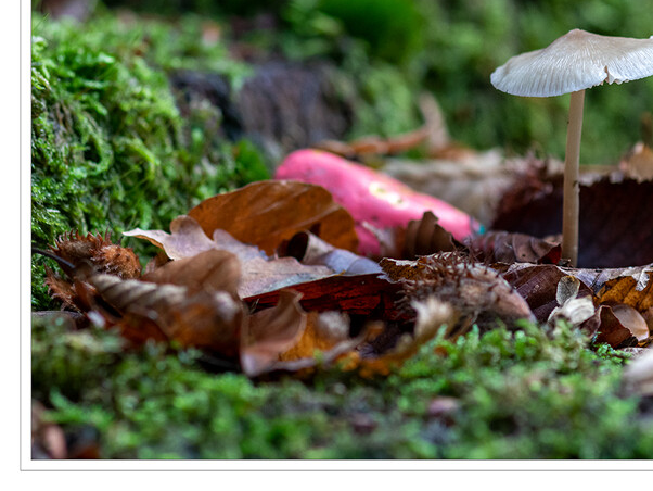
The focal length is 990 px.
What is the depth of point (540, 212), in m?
0.263
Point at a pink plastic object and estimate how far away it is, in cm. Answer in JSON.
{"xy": [370, 196], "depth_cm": 27.3}
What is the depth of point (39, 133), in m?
0.235
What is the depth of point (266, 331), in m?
0.188
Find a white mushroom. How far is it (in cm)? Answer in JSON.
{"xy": [575, 77], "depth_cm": 20.4}
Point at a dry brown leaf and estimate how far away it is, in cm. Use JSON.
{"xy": [622, 221], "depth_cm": 24.7}
